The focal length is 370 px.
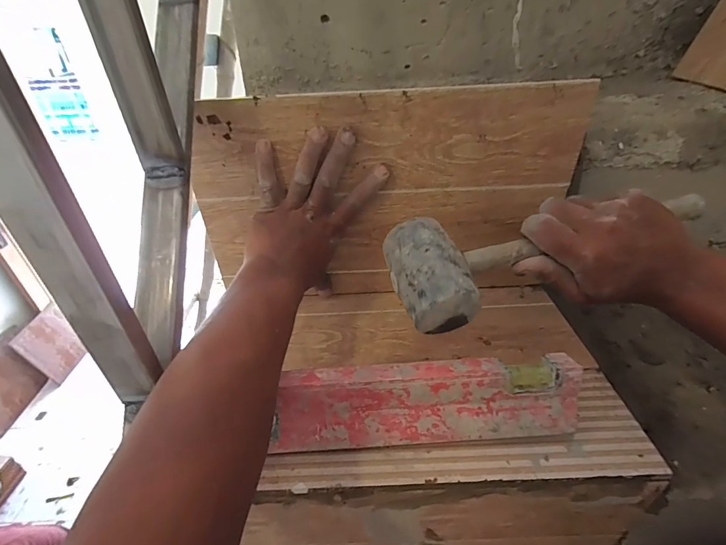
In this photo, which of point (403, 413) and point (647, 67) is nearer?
point (403, 413)

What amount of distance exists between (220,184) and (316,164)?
4.15 inches

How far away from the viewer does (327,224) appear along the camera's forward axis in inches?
15.17

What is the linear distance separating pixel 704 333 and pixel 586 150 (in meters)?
0.204

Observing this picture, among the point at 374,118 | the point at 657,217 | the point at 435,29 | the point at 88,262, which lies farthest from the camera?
the point at 435,29

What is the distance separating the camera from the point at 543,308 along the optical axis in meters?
0.435

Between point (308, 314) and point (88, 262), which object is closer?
point (88, 262)

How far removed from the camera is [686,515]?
0.408m

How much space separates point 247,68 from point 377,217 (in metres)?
0.344

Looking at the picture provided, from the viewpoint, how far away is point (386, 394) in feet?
0.933

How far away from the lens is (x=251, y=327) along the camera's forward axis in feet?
0.797

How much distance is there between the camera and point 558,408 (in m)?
0.292

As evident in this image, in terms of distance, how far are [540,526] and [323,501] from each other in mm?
196

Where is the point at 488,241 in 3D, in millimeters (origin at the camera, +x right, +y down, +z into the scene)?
(144, -35, 426)

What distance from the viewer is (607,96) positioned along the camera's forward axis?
19.16 inches

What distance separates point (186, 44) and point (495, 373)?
382 mm

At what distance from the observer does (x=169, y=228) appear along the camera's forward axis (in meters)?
0.286

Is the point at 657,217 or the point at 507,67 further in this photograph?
the point at 507,67

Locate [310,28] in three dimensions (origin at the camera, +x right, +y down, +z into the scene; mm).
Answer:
(-76, -350, 530)

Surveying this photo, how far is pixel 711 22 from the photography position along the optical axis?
48.8 cm

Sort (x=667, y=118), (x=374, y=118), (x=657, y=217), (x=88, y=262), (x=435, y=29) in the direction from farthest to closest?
(x=435, y=29) > (x=667, y=118) > (x=374, y=118) > (x=657, y=217) > (x=88, y=262)

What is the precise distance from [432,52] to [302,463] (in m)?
0.565

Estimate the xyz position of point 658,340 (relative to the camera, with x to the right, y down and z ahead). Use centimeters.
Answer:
(34.2, 7.9, 43.2)
